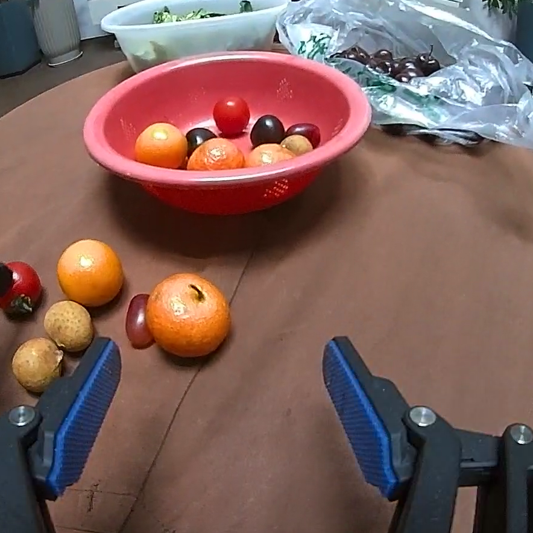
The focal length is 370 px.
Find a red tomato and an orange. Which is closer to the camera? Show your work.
Red tomato: pixel (230, 113), depth ≈ 29.0 cm
Orange: pixel (187, 312), depth ≈ 15.7 cm
Comparison: 15.7 < 29.0
Closer: orange
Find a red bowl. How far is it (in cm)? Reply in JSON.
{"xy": [294, 89], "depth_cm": 28.7}
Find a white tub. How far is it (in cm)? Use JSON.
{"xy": [146, 43], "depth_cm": 34.1}
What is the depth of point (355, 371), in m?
0.092
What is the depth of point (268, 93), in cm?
30.3
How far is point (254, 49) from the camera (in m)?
0.371
